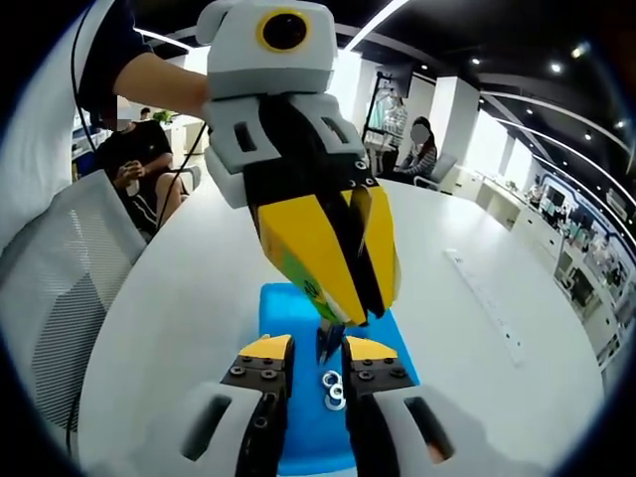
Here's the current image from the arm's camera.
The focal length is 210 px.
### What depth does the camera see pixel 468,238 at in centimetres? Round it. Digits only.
48

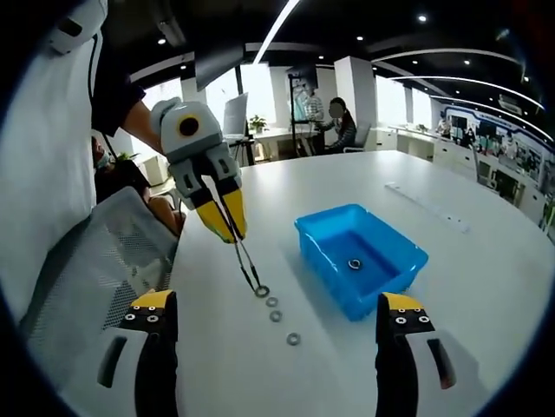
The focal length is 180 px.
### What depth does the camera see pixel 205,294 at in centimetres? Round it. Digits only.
22

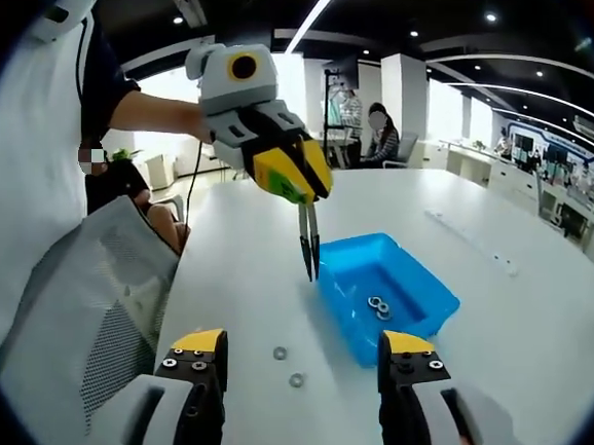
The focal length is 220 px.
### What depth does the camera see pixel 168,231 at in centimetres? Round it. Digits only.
75

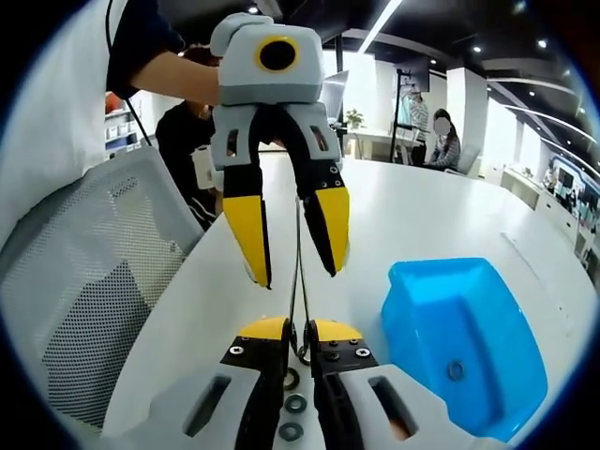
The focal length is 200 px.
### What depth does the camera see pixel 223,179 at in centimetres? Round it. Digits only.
11

